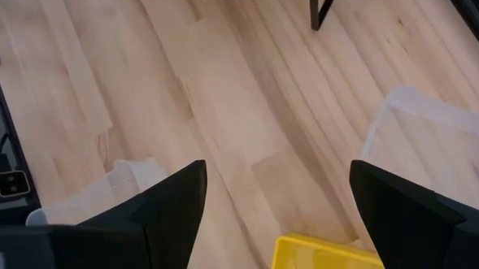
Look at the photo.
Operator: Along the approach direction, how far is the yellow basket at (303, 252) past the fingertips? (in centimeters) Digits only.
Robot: 17.8
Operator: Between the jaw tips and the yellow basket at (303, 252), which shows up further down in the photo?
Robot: the yellow basket at (303, 252)
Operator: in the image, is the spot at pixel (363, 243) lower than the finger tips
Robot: yes
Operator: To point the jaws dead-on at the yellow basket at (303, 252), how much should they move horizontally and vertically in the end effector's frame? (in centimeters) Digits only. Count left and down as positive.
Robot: [-5.3, 23.3]
